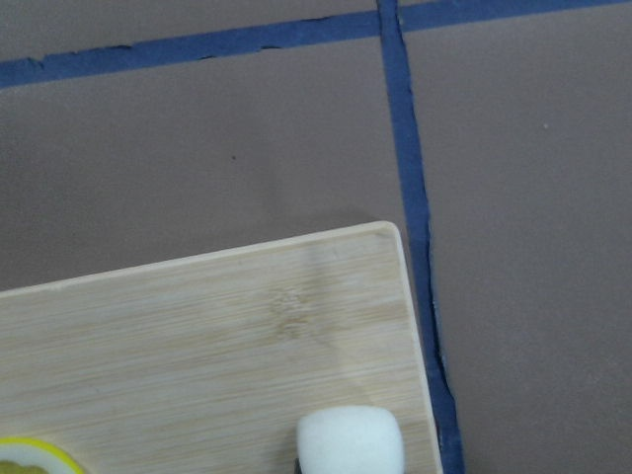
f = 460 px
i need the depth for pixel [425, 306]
17.9 cm
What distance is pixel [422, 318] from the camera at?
17.9 cm
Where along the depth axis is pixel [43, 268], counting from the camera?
17.4 cm
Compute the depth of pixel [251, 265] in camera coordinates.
16.5 cm
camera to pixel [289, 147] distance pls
17.7 cm
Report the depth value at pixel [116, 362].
16.3 cm
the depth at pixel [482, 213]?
18.0 cm
